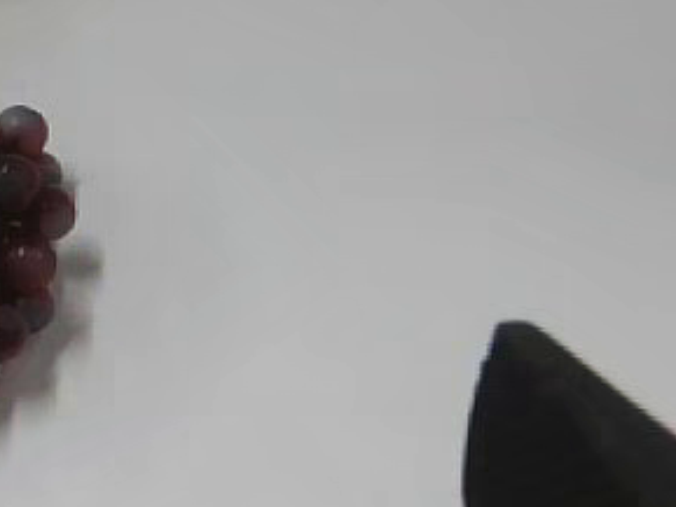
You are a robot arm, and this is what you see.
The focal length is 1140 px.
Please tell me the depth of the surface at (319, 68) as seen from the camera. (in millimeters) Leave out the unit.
443
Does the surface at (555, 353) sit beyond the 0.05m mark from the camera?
yes
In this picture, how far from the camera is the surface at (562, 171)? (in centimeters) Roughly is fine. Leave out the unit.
43
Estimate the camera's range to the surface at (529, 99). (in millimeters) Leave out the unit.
445
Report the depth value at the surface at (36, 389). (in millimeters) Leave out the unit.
357
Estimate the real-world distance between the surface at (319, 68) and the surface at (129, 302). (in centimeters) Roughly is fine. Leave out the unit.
13
